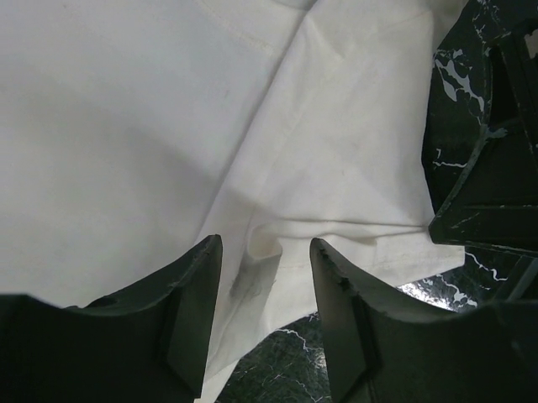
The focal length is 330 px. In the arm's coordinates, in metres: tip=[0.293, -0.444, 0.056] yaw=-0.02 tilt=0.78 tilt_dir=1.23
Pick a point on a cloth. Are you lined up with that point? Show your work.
Cloth: pixel (166, 123)
Spot straight below the gripper: (247, 231)
Gap right in the picture ≈ -0.042 m
Gap up in the picture ≈ 0.057 m
Picture right, in the arm's axes = (cos(yaw), sin(yaw)) = (cos(-0.02), sin(-0.02)) = (1.000, -0.020)
Picture up, in the arm's axes = (-sin(yaw), cos(yaw)) = (0.020, 1.000)
Move = gap right × picture right + gap up × picture up = -0.042 × (1.000, -0.020) + 0.057 × (0.020, 1.000) = (-0.041, 0.058) m
Target = tip + move = (0.293, -0.444) + (-0.041, 0.058) = (0.252, -0.386) m
Length of the move = √((-0.041)² + 0.058²) = 0.071 m
Lined up (within 0.02 m)? 0.071 ≥ 0.02, so no
